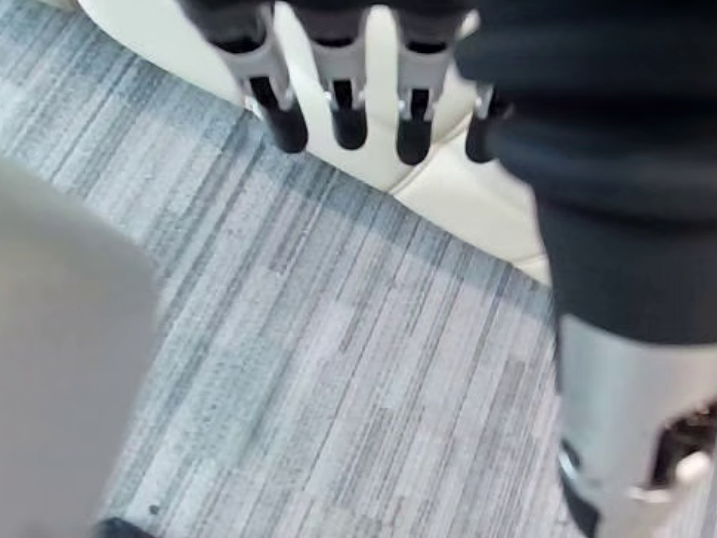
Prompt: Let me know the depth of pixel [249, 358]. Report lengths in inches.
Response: 21.2 inches

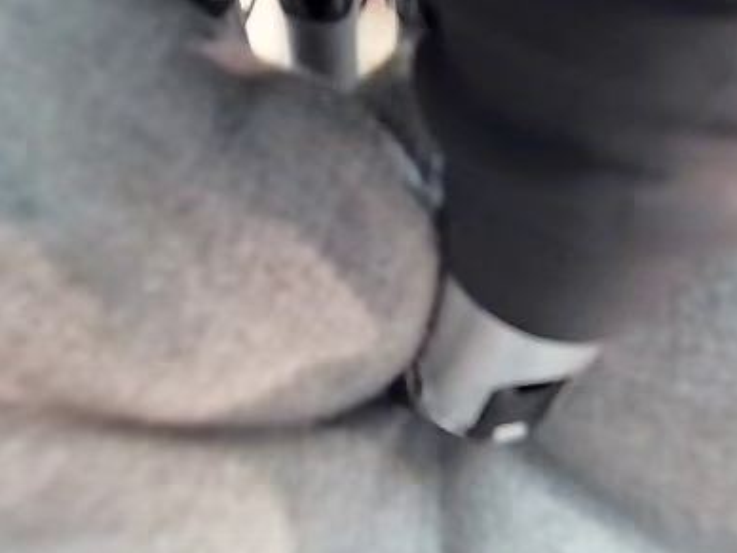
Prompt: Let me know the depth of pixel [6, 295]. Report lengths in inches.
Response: 2.9 inches

